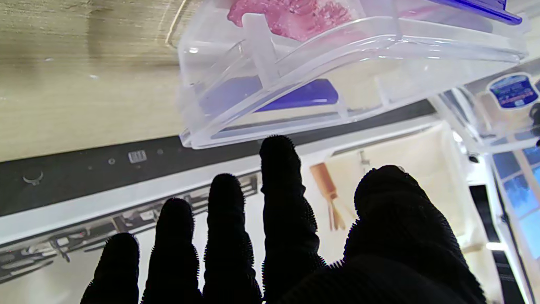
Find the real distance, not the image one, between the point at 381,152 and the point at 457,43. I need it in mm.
702
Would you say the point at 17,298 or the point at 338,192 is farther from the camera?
point at 338,192
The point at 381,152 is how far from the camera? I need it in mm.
787
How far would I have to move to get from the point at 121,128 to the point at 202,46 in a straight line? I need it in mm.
202
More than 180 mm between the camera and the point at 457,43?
no
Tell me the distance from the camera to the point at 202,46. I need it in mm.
184
